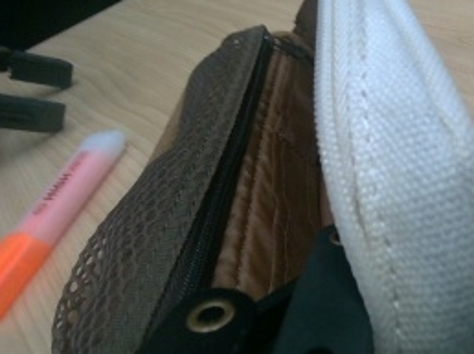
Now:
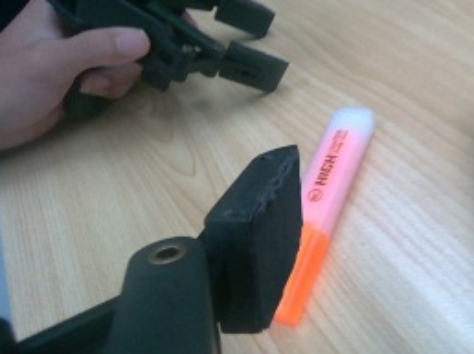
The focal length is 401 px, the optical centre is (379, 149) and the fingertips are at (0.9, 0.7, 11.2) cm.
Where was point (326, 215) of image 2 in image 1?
[45, 224]
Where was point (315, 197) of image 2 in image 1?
[39, 210]
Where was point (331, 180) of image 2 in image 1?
[60, 194]
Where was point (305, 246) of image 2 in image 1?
[12, 254]
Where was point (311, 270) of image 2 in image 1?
[20, 274]
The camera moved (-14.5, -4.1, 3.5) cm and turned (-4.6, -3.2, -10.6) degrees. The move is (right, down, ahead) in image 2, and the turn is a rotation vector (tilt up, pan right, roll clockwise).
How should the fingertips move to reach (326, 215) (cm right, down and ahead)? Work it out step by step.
In image 1: (45, 224)
Lens distortion: small
Corrected for the turn = (45, 224) rotated by (4.6, 3.2, 10.6) degrees = (78, 131)
Shift in x = 78 - 326 = -248 px
Pixels from centre = 78 - 379 = -301 px
Depth = (focal length × move right - pixels from centre × move ahead) / shift = (401 × (-14.5) - (-301) × 3.5) / (-248) = (-5814.5 - (-1053.5)) / (-248) = -4761 / (-248) = 19.2 cm
Right of the camera = (x - centre x) × depth / focal length = (326 - 379) × 19.2 / 401 = -2.5 cm
Down from the camera = (y - centre y) × depth / focal length = (215 - 149) × 19.2 / 401 = 3.2 cm
Offset = (right, down, depth) - fingertips = (-2.5, 3.2, 19.2) - (0.9, 0.7, 11.2) = (-3.4, 2.5, 8.0) cm
Is that point where the fingertips would close? no
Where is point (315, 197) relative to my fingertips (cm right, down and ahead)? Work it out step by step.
In image 1: (39, 210)
Lens distortion: small
Corrected for the turn = (39, 210) rotated by (4.6, 3.2, 10.6) degrees = (74, 117)
Shift in x = 74 - 315 = -241 px
Pixels from centre = 74 - 379 = -305 px
Depth = (focal length × move right - pixels from centre × move ahead) / shift = (401 × (-14.5) - (-305) × 3.5) / (-241) = (-5814.5 - (-1067.5)) / (-241) = -4747 / (-241) = 19.7 cm
Right of the camera = (x - centre x) × depth / focal length = (315 - 379) × 19.7 / 401 = -3.1 cm
Down from the camera = (y - centre y) × depth / focal length = (197 - 149) × 19.7 / 401 = 2.4 cm
Offset = (right, down, depth) - fingertips = (-3.1, 2.4, 19.7) - (0.9, 0.7, 11.2) = (-4.0, 1.7, 8.5) cm
Is that point where the fingertips would close? no
